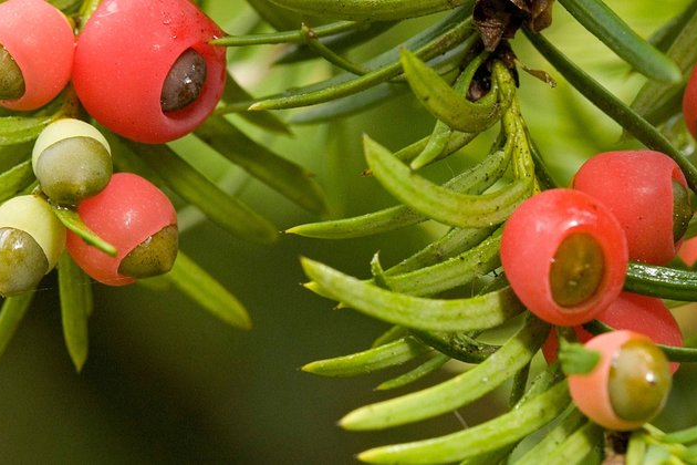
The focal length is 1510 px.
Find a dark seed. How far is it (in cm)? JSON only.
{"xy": [575, 269], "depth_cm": 11.4}
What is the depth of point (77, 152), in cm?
12.7
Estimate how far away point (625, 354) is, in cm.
10.9
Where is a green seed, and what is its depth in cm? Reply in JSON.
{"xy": [638, 381], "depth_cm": 10.8}
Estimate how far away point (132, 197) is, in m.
0.129
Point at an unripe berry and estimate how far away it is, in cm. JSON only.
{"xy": [623, 381], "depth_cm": 10.9}
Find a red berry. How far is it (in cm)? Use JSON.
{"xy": [631, 321], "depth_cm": 12.4}
